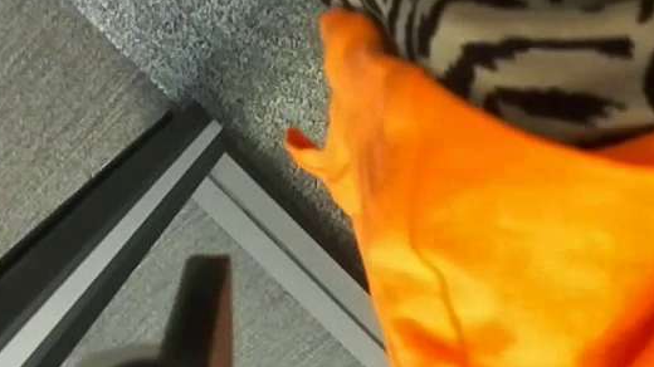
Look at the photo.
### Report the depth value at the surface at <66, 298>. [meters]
About 0.788 meters.

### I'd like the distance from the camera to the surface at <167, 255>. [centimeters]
About 151.9 centimeters.

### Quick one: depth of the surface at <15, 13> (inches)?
About 55.2 inches.

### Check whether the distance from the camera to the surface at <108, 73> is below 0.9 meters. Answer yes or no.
No.

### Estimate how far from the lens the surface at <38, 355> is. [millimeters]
About 717 millimeters.

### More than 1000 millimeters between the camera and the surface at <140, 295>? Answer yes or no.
Yes.

